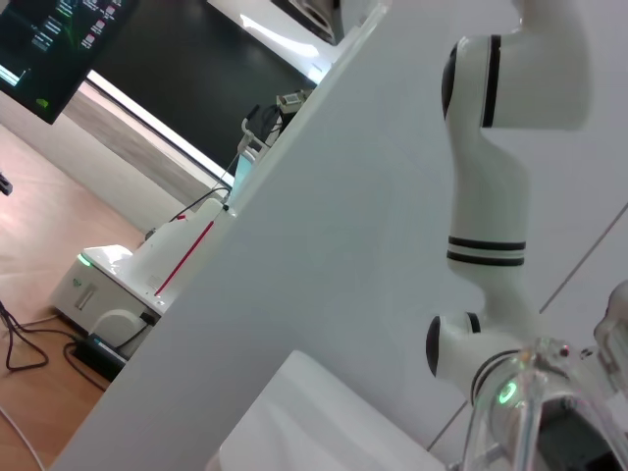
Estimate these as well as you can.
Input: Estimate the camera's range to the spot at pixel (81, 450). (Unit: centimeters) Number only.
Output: 80.4
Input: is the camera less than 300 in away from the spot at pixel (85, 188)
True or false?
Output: true
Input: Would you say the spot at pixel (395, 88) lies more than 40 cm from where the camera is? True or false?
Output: true
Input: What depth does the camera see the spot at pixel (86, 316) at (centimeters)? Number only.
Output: 172.8
